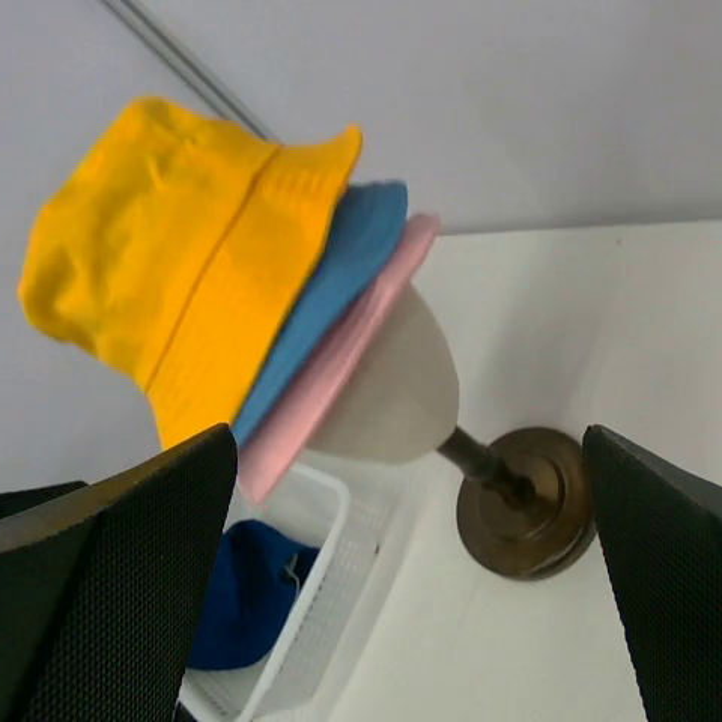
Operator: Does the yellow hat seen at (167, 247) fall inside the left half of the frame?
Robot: Yes.
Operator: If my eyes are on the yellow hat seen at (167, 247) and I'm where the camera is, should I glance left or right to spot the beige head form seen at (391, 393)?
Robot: Right.
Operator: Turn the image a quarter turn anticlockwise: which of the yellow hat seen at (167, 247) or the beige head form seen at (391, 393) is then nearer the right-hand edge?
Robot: The beige head form.
